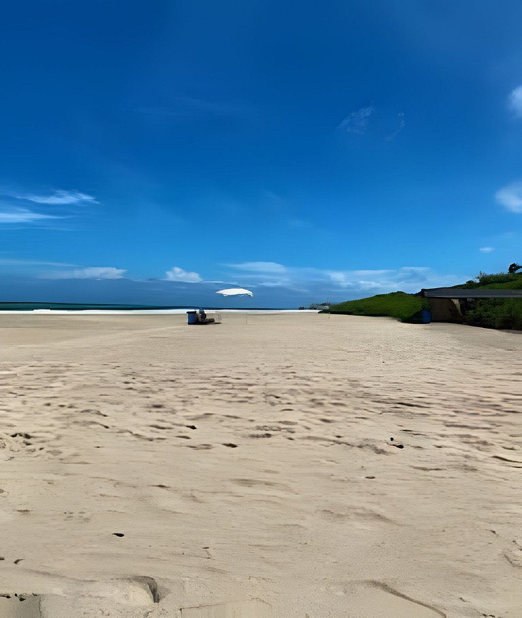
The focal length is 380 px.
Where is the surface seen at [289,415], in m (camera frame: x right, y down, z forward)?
(0.37, 1.38, 4.93)

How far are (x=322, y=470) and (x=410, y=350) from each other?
8880 millimetres

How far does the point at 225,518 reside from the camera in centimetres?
264

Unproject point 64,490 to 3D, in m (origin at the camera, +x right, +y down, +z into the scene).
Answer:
(-1.55, 1.43, 3.00)

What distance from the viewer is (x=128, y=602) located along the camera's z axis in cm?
187

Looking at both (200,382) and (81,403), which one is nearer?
(81,403)

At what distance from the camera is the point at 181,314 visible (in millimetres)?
44781

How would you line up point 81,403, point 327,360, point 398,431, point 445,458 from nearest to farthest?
point 445,458 < point 398,431 < point 81,403 < point 327,360

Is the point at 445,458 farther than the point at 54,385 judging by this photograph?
No

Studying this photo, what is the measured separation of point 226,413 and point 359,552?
2910mm

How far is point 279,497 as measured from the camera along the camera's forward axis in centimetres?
294

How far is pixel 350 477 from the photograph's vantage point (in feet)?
10.7

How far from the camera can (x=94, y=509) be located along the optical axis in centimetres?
273

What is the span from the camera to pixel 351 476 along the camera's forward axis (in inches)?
129

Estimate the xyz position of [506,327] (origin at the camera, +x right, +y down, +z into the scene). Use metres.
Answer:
(12.55, 0.95, 19.44)

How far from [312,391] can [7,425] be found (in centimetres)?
415

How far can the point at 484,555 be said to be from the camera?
2.23 m

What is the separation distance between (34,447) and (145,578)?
2.48 m

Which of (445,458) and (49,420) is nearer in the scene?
(445,458)

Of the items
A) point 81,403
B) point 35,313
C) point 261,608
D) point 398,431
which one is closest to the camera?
point 261,608

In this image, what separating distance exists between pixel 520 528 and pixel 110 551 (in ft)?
8.59

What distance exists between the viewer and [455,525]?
254 centimetres

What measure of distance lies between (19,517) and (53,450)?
1243 mm
